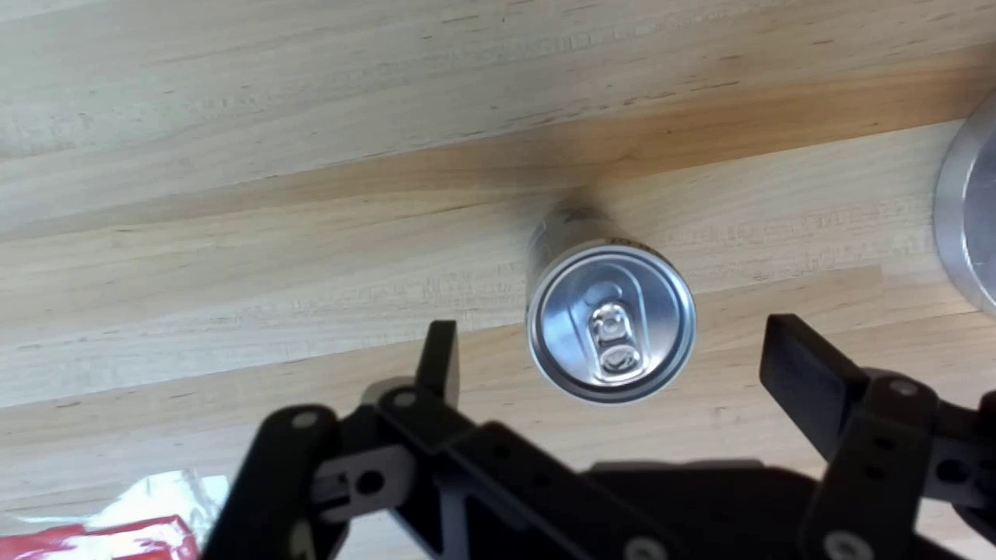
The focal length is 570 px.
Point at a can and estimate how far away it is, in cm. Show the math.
Position in the image: (610, 308)
Edges: (550, 380), (647, 246)
Apparent span = √((647 - 550)² + (380 - 246)²) = 165 px
Real span ≈ 5.2 cm
Distance = focal length × real span / apparent span = 570 × 5.2 / 165 = 18.0 cm
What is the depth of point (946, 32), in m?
0.27
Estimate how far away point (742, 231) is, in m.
0.29
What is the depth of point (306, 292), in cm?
30.4
